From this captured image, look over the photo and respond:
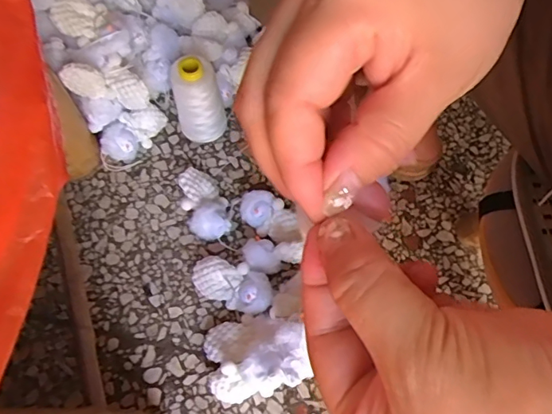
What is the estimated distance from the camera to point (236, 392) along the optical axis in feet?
1.566

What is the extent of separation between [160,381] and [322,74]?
0.443 meters

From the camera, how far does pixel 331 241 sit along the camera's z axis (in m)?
0.152

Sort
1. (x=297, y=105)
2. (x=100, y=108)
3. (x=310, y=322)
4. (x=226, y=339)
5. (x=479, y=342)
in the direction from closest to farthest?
1. (x=479, y=342)
2. (x=297, y=105)
3. (x=310, y=322)
4. (x=226, y=339)
5. (x=100, y=108)

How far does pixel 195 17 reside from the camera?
0.616m

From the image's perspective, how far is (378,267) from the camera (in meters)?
0.135

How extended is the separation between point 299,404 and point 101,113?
14.77 inches

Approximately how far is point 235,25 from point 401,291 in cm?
56.8

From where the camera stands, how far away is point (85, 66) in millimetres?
519

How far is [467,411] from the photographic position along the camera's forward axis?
4.33 inches

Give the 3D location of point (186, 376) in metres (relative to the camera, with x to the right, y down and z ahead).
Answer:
(-0.089, 0.170, 0.510)

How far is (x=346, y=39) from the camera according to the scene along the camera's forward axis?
137 millimetres

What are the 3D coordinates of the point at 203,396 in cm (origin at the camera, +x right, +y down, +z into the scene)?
(-7.1, 18.8, 50.1)

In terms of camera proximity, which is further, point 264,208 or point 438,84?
point 264,208

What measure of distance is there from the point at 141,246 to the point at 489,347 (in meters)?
0.494

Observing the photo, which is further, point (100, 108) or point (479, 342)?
point (100, 108)

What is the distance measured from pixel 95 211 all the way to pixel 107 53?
0.576ft

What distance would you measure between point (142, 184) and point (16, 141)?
403mm

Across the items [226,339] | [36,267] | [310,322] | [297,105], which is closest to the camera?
[297,105]

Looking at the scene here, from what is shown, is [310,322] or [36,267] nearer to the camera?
[310,322]

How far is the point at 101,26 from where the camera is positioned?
54.8cm

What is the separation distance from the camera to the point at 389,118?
0.150 m

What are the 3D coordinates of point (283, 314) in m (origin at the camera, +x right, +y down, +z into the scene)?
(0.007, 0.098, 0.454)
